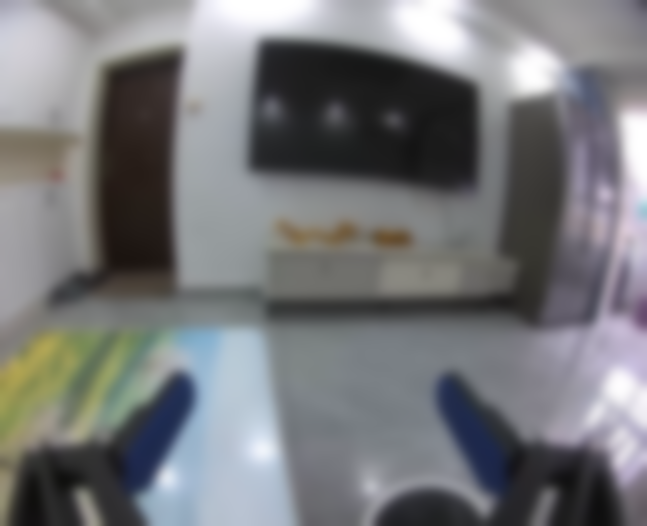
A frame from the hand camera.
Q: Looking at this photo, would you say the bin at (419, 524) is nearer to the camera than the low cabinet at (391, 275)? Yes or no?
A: yes
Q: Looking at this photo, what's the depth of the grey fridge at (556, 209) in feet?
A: 4.9
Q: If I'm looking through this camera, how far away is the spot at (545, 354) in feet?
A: 4.3
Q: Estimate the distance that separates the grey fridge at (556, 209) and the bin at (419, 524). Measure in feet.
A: 6.6
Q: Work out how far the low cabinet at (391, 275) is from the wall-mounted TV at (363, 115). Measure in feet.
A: 3.3
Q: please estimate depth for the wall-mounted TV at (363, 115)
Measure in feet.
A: 5.3
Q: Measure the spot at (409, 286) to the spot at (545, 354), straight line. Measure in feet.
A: 3.3
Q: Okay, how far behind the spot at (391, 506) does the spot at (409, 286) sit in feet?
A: 4.4
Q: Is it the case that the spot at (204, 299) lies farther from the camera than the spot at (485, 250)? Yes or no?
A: no
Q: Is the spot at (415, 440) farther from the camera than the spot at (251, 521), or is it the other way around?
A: spot at (415, 440)
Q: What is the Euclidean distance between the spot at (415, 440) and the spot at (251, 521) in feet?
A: 2.6
